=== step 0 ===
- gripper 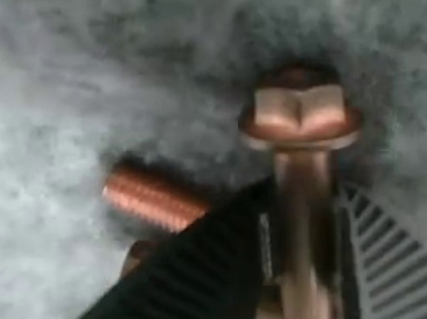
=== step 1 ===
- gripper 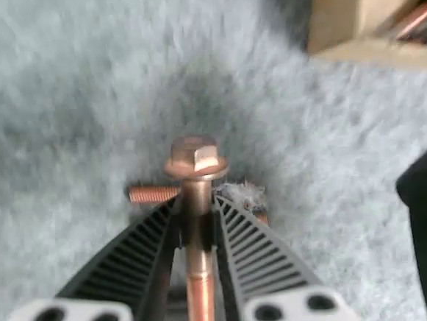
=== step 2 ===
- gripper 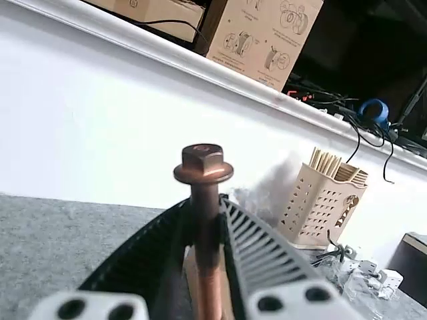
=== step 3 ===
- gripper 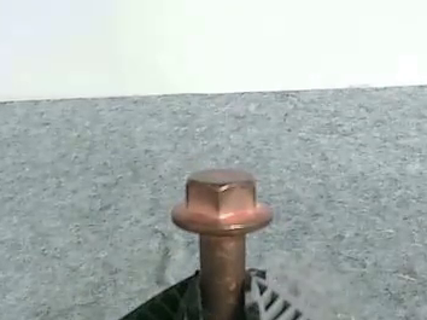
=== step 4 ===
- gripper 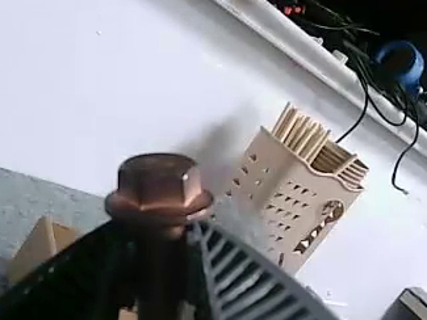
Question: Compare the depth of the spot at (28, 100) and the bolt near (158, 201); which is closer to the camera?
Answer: The bolt near (158, 201)

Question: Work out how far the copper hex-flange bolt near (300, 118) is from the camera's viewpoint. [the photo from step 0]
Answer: 98 millimeters

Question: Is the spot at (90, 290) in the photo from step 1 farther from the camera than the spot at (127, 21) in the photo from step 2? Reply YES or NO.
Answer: NO

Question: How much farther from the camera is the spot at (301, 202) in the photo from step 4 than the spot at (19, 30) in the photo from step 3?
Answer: 254 millimeters

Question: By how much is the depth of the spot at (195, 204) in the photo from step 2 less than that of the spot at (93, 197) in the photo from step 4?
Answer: 445 millimeters

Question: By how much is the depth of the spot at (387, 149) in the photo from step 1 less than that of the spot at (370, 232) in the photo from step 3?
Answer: 81 millimeters

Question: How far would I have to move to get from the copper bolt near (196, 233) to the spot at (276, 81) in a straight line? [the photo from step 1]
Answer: 119 millimeters

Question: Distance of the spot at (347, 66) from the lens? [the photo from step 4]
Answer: 797 millimeters

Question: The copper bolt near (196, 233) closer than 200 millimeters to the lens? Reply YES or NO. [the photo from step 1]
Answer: YES

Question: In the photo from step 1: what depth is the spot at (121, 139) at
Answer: 189 millimeters

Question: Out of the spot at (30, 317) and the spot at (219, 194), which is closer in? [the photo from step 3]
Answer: The spot at (219, 194)

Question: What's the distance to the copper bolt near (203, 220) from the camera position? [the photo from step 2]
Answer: 114 millimeters

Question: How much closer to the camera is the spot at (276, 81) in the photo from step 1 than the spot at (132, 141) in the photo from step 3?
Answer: 203 millimeters

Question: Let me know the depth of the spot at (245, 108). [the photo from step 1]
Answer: 199 millimeters

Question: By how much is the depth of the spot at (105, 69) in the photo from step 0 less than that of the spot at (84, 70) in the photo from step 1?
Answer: 65 millimeters

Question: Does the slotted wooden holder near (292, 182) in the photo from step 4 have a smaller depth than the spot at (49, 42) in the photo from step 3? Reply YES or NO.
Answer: NO

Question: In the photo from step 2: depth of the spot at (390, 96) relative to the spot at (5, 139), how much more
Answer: 734 millimeters

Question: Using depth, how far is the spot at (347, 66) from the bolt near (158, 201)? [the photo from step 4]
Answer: 714 millimeters

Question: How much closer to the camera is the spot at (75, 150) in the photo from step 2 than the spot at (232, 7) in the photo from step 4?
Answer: 198 millimeters

